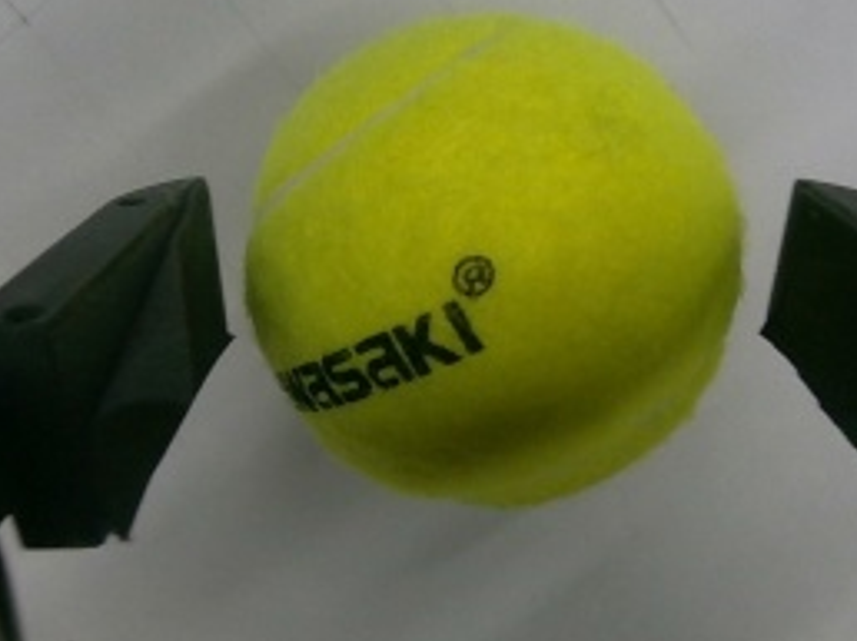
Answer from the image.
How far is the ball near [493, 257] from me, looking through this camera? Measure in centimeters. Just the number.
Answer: 8.4
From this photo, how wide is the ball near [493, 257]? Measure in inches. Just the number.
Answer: 2.3
